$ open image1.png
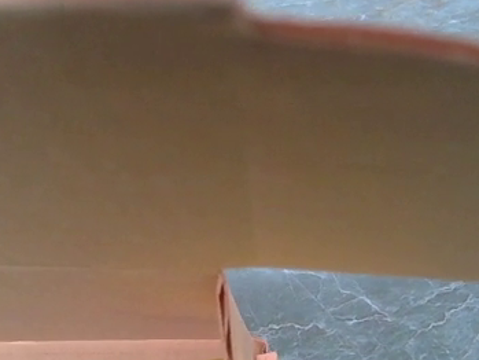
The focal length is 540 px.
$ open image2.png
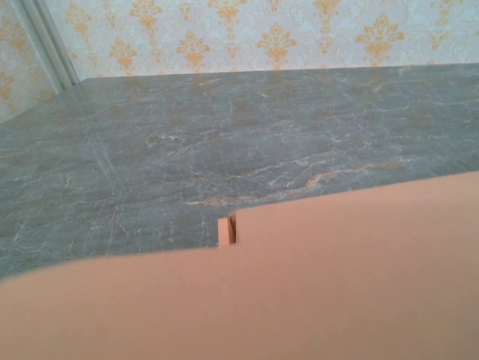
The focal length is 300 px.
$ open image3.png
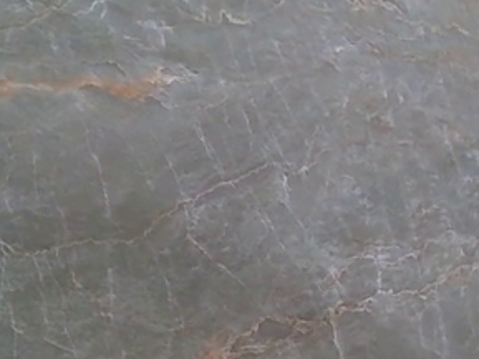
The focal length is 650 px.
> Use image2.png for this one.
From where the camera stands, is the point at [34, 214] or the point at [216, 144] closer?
the point at [34, 214]
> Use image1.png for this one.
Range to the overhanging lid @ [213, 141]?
5.0 centimeters
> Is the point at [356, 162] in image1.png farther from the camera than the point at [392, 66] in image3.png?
no
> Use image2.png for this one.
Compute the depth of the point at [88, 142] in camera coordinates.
34.1 centimeters
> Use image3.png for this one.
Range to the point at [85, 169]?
21.5 centimeters
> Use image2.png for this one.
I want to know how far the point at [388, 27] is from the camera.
39.3 centimeters
